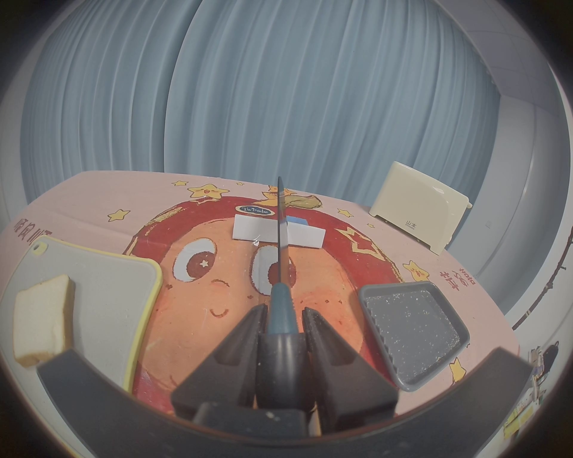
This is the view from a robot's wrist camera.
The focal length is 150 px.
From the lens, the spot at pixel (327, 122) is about 72.9 cm away.
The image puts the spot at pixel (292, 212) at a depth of 29.2 cm.
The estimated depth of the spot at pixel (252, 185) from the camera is 38.4 cm.
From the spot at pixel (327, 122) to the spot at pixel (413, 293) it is 87.6 cm.
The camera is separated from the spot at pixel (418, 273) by 21.1 cm.
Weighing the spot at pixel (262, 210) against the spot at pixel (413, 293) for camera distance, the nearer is the spot at pixel (413, 293).
